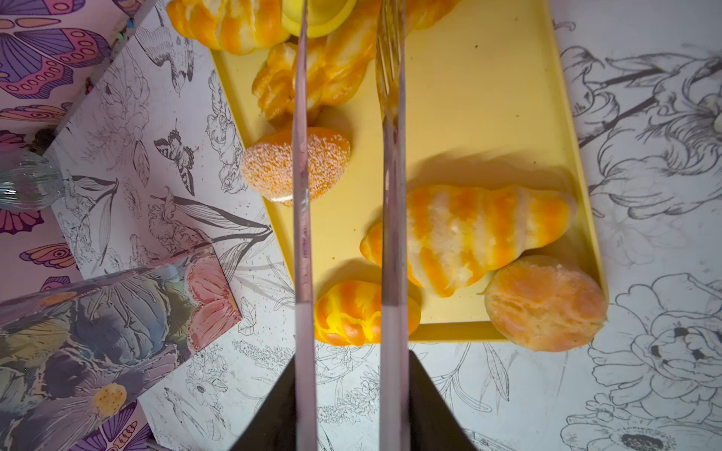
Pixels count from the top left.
Query: Tell me the distance from the viewpoint to the spot at x=121, y=67.
Result: approx. 14.1 in
Query: Of the two, the spot at x=406, y=429 and the spot at x=159, y=96, which one is farther back?
Result: the spot at x=159, y=96
Query: Would you say the spot at x=355, y=112 is behind the spot at x=329, y=15, depth-wise, from the camera's view? Answer yes or no.
Result: yes
Query: Is the spot at x=84, y=208 less than 40 in away from where the picture was taken? Answer yes or no.
Result: yes
Query: What's the distance from my viewpoint to the spot at x=346, y=197?
Result: approx. 9.8 in
Query: How far from the spot at x=121, y=67 is the spot at x=84, y=208?
Result: approx. 12.9 in
